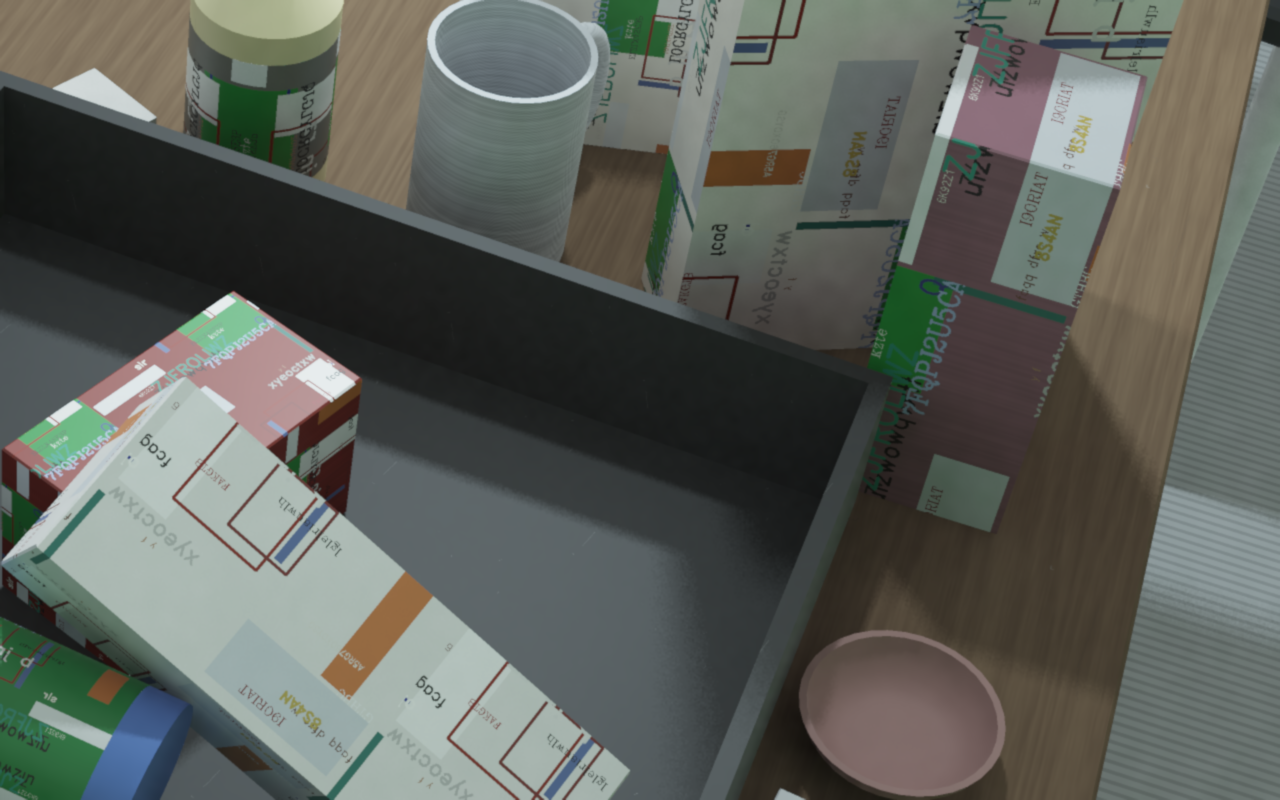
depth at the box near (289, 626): 0.940 metres
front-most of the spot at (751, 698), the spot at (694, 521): The spot at (751, 698)
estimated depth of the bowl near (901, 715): 1.131 metres
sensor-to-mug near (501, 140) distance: 1.212 metres
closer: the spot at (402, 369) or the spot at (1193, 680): The spot at (402, 369)
